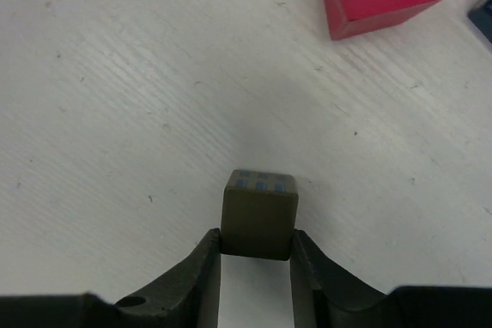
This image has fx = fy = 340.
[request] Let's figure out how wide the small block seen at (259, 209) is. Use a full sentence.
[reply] Edge to edge, the small block seen at (259, 209) spans 2.9 cm.
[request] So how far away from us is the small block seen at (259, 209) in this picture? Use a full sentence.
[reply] The distance from the camera to the small block seen at (259, 209) is 13.1 cm.
